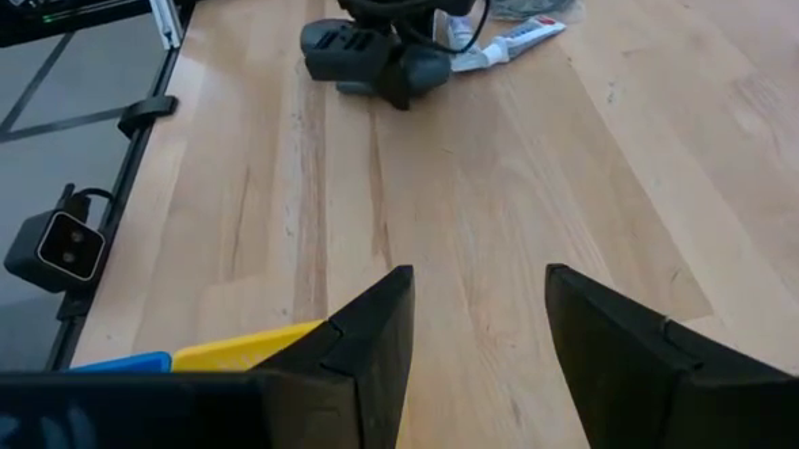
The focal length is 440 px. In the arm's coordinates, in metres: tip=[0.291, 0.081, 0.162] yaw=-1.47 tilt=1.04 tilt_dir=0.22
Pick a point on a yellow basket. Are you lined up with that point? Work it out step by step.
Yellow basket: at (234, 354)
Spot straight below the gripper: (518, 429)
Error right in the image ≈ -0.142 m
Error up in the image ≈ 0.029 m
Image right, in the arm's axes = (cos(yaw), sin(yaw)) = (cos(-1.47), sin(-1.47)) = (0.101, -0.995)
Image up, in the arm's axes = (-sin(yaw), cos(yaw)) = (0.995, 0.101)
Move = error right × image right + error up × image up = -0.142 × (0.101, -0.995) + 0.029 × (0.995, 0.101) = (0.015, 0.144) m
New position = tip + move = (0.291, 0.081) + (0.015, 0.144) = (0.306, 0.225) m
Length of the move = √(0.015² + 0.144²) = 0.145 m
Lined up (within 0.02 m)? 0.145 ≥ 0.02, so no
